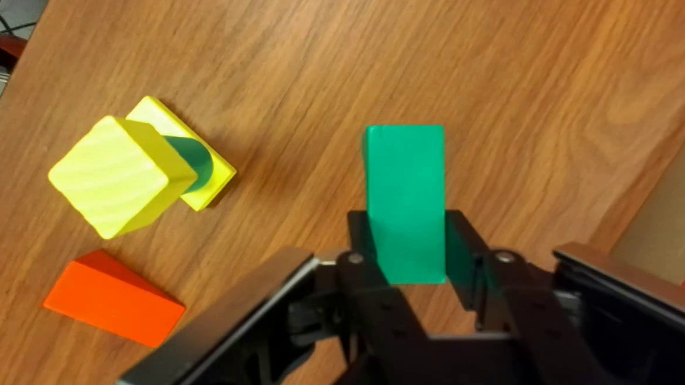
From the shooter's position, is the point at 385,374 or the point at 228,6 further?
the point at 228,6

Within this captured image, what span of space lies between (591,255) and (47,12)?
27.9 centimetres

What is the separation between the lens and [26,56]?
233 millimetres

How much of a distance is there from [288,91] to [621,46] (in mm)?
175

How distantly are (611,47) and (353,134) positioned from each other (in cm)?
14.0

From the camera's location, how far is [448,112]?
22.9 centimetres

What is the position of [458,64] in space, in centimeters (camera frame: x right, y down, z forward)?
(6.1, -6.7, 22.7)

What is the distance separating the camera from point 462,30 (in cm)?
22.5

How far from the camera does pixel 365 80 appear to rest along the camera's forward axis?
9.01 inches

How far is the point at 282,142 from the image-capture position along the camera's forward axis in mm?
233

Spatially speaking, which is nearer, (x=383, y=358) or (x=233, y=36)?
(x=383, y=358)

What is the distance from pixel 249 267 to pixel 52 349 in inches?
4.94

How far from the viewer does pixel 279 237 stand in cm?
23.8

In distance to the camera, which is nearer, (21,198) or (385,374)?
(385,374)

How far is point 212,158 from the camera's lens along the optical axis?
0.221 meters

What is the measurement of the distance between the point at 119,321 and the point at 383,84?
7.46 inches

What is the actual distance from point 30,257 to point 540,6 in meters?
0.310

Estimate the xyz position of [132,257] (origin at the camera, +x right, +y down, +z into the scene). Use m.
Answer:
(-0.118, 0.036, 0.241)

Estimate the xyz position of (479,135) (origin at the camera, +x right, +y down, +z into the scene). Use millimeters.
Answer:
(73, -30, 230)

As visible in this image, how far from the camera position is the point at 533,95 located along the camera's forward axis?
228 mm

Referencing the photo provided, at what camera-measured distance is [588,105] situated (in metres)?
0.228
